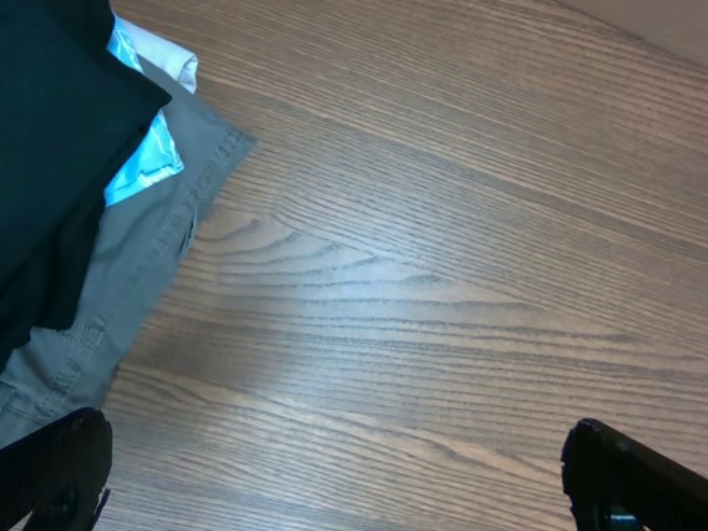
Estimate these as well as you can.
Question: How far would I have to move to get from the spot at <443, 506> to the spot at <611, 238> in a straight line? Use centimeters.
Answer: My estimate is 26 cm.

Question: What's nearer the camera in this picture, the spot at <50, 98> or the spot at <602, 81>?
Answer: Closer: the spot at <50, 98>

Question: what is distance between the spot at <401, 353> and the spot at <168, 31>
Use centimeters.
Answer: My estimate is 29 cm.

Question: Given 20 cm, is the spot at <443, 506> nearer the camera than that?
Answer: No

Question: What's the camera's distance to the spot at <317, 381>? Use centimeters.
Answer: About 36 cm from the camera.

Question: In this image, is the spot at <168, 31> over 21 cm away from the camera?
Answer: Yes

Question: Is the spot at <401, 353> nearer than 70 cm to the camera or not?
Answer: Yes

